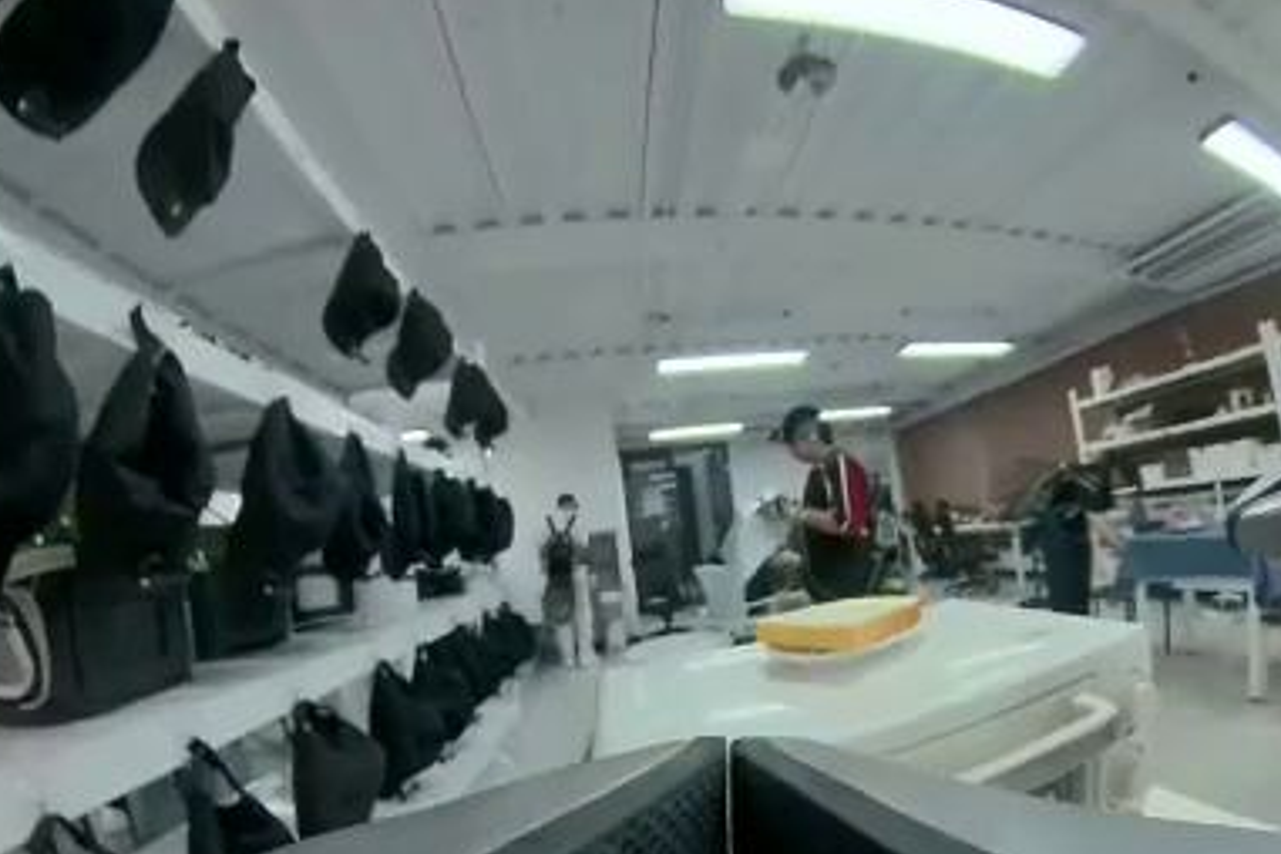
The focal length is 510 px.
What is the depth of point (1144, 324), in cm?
391.4
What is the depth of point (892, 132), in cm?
223.4
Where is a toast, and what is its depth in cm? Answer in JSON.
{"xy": [838, 627], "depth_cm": 39.4}
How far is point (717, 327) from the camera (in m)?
4.560
